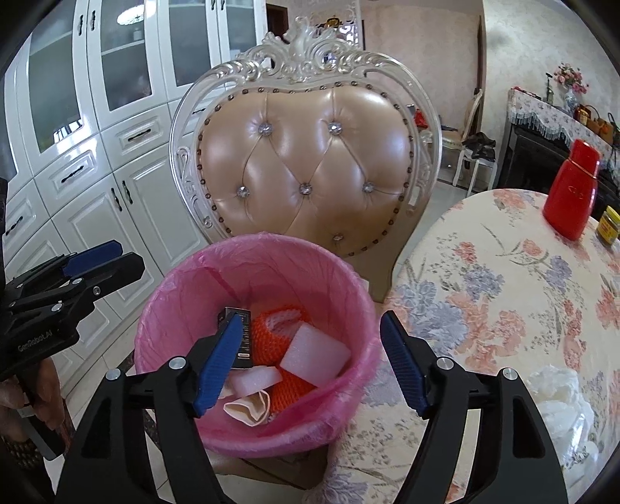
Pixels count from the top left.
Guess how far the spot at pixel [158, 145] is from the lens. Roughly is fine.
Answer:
91 centimetres
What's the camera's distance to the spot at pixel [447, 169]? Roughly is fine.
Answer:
243 centimetres
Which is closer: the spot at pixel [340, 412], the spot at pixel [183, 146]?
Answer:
the spot at pixel [340, 412]
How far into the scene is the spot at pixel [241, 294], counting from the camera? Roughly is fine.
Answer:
34 centimetres
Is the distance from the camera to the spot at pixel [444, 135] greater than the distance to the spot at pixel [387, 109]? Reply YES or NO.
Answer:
YES
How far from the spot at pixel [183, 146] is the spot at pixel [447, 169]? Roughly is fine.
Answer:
292 centimetres
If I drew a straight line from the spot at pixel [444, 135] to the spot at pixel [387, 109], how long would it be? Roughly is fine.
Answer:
240 centimetres
